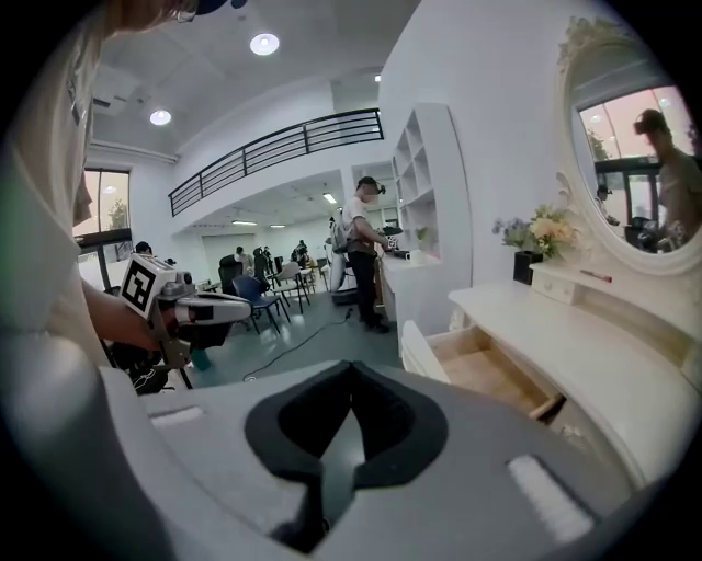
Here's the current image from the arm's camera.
Does pixel 344,330 fall at a range of less than 5 meters from the camera? Answer in JSON.
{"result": true}
Report the depth value at the open drawer near 487,376. Give it in m. Answer in JSON.
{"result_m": 0.35}
Relative to the camera, is pixel 272,171 nearer than pixel 333,323? Answer in JSON.
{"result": false}
